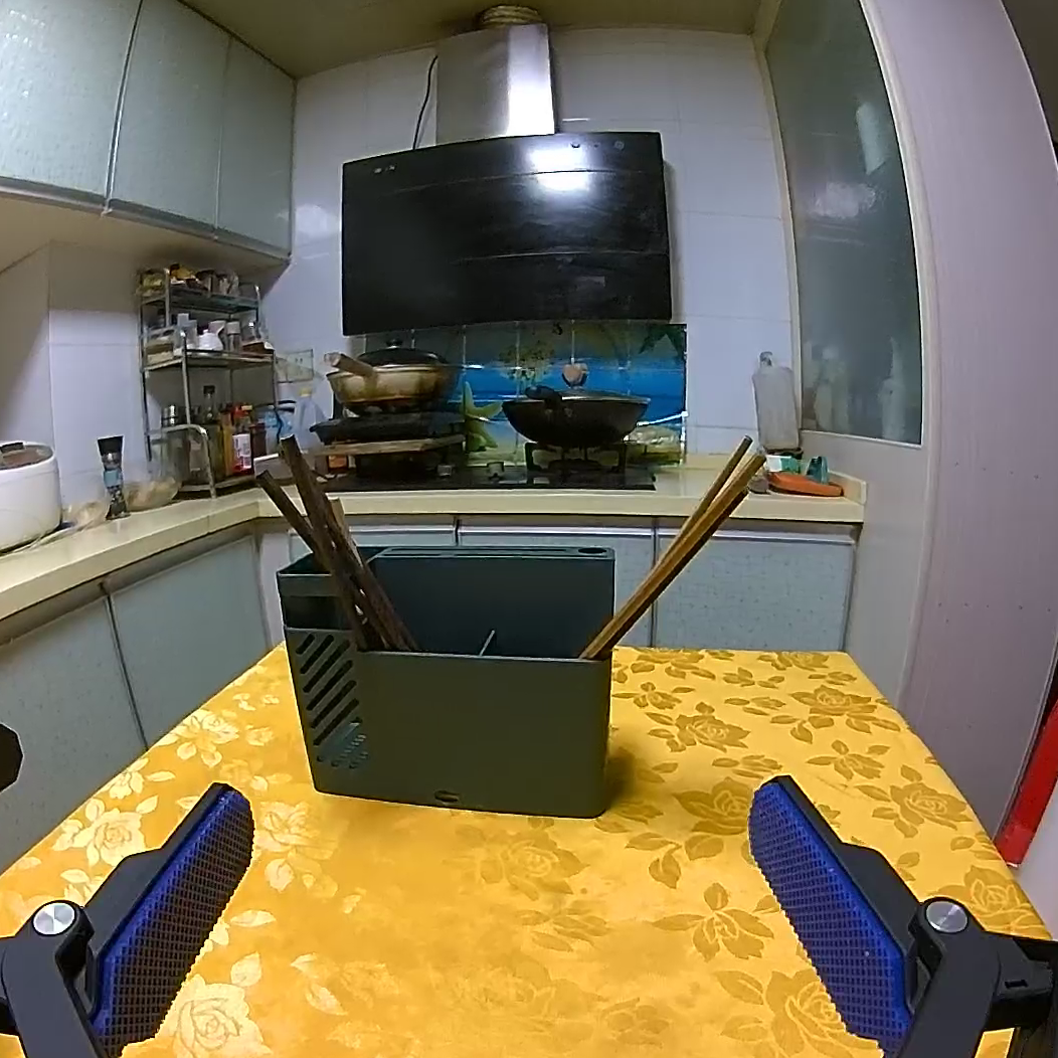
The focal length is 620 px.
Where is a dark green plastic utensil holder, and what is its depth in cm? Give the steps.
Position in the image: (492, 718)
Opposite edges: (439, 805), (447, 548)
Span in the image = √((447 − 439)² + (805 − 548)²) = 257 px
Real span ≈ 17.2 cm
Depth = focal length × real span ÷ span in the image = 620 × 17.2 ÷ 257 = 41.5 cm
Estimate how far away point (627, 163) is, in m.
1.201
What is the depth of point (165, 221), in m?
1.031
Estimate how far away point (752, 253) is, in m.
1.324
